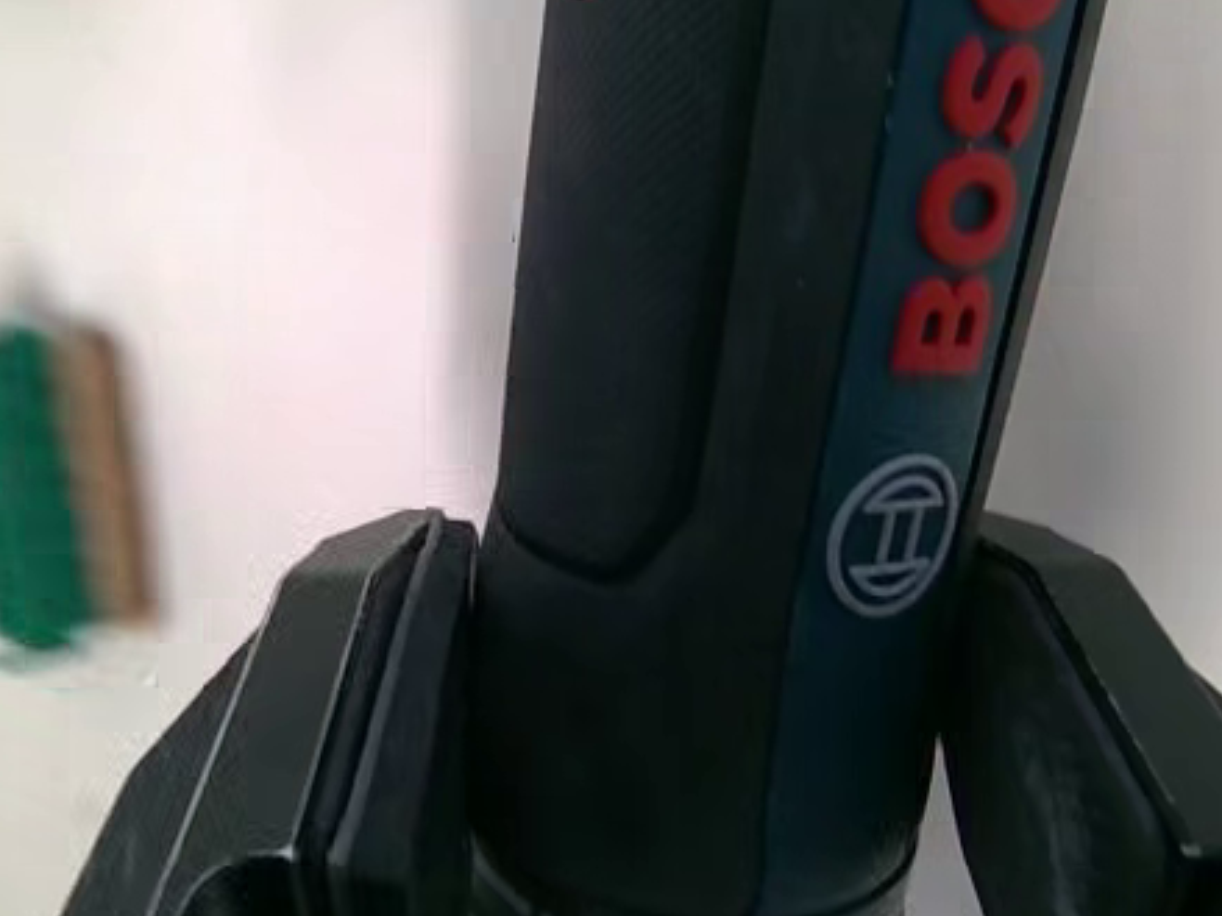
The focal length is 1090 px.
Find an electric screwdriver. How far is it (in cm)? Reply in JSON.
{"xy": [822, 12], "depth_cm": 6.1}
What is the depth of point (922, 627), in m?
0.075
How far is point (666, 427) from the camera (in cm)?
6.8
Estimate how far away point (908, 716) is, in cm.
7.7
